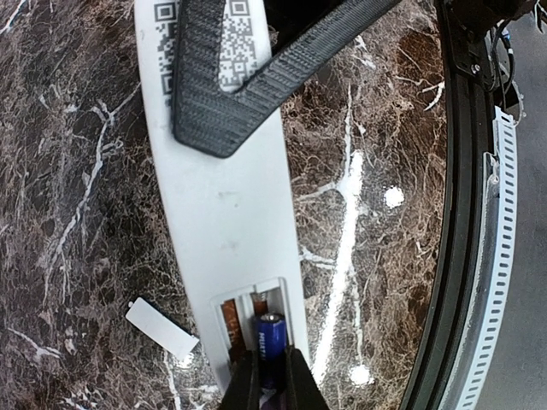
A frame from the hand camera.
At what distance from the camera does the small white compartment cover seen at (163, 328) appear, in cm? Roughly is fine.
22
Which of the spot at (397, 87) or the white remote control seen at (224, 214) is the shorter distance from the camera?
white remote control seen at (224, 214)
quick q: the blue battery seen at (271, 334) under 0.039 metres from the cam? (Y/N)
N
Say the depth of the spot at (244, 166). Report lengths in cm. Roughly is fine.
8
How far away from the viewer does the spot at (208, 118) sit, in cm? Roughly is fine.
7
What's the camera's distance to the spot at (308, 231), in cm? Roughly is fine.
24
